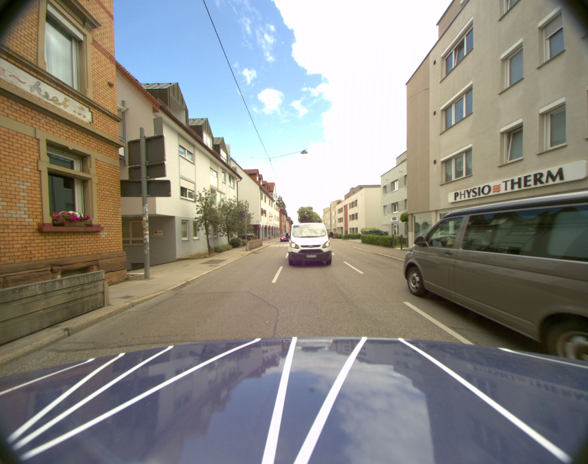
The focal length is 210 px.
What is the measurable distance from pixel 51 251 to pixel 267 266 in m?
7.10

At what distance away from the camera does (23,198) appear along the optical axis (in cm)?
441

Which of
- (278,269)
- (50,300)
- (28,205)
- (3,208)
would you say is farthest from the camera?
(278,269)

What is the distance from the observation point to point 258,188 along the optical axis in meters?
34.4

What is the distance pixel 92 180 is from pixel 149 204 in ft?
19.1

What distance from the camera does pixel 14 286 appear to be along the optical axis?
419 cm

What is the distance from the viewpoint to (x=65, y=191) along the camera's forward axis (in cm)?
614

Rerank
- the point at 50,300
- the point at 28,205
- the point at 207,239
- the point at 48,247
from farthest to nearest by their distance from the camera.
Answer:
the point at 207,239
the point at 48,247
the point at 28,205
the point at 50,300

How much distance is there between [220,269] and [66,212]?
550cm

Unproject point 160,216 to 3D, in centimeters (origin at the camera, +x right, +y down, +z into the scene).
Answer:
(-765, -104, 1178)

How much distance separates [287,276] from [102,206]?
6206 millimetres

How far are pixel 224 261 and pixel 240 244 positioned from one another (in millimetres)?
8321

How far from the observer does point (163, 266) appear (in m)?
12.4

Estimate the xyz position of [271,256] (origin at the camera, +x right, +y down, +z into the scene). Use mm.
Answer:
(-1640, 1538, 14469)

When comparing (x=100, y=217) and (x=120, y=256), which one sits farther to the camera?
(x=120, y=256)

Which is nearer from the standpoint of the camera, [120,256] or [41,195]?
[41,195]

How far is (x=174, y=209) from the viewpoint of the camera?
13.0 m

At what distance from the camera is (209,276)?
27.9 ft

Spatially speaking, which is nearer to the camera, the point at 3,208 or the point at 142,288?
the point at 3,208

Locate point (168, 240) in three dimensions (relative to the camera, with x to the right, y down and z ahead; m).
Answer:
(-8.01, 0.40, 13.10)

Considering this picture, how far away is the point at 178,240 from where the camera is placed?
43.9 feet

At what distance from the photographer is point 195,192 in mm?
15716

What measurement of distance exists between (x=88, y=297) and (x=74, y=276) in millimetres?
2362
